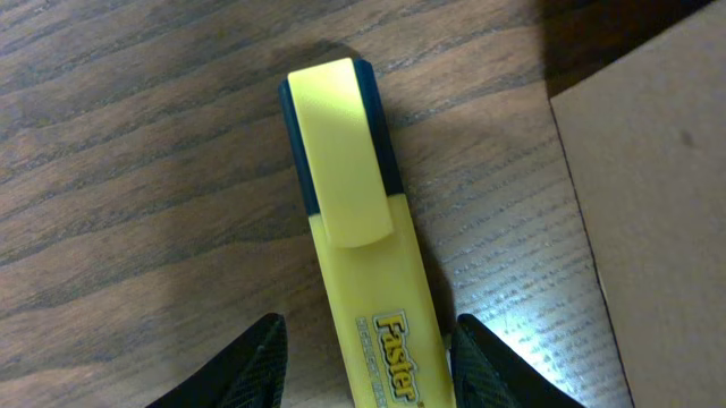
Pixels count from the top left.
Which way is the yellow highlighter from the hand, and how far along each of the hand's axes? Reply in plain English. To touch the yellow highlighter, the robot must shift its gripper 0.00 m to the left, 0.03 m up and 0.00 m forward.
